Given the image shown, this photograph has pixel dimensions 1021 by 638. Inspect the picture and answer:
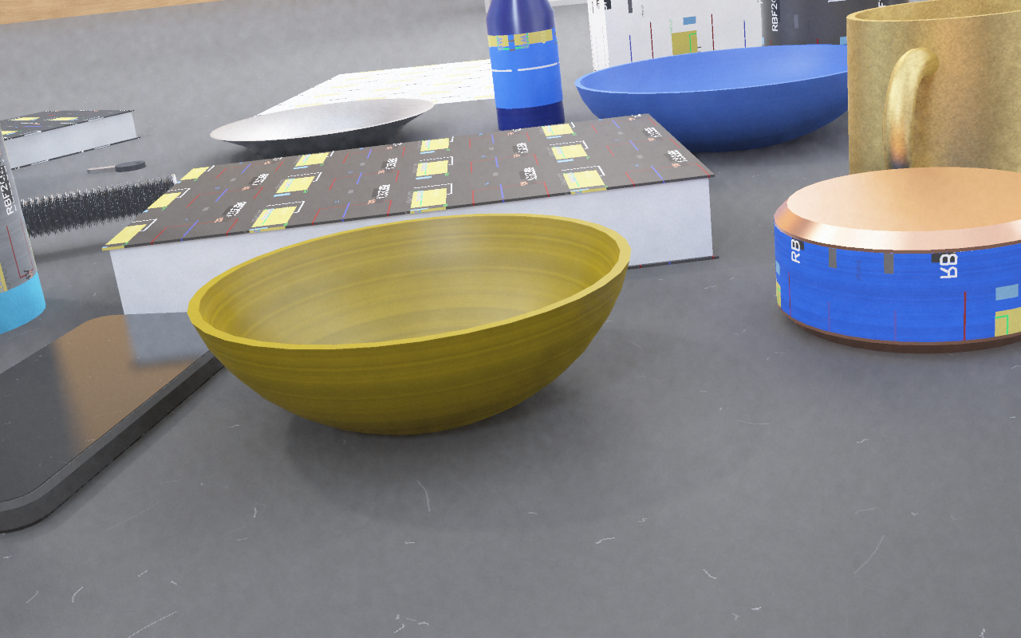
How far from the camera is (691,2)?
2.732ft

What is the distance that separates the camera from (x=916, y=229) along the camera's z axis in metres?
0.30

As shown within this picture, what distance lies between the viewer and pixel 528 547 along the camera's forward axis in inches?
9.42

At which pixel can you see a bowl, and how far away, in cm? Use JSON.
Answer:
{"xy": [727, 108], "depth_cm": 55.2}

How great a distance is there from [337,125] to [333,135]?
117 mm

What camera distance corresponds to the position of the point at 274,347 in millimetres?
265

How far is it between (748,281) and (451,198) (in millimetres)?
112

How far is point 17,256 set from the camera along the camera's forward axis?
43.9 centimetres

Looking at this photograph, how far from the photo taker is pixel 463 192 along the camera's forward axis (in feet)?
1.41

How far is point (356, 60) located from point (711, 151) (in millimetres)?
828

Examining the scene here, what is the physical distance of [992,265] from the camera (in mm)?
300

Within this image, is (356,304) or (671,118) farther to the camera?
(671,118)

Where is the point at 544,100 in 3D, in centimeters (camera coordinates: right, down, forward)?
(2.2, -14.1, 73.1)

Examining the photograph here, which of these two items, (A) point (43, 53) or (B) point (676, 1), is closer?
(B) point (676, 1)

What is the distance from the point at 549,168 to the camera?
453mm

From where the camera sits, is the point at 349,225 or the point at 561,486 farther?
the point at 349,225

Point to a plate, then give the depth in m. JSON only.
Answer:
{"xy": [323, 124], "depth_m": 0.814}

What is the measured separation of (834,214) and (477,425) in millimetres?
121

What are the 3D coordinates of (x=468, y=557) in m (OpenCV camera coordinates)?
(-0.009, 0.050, 0.238)
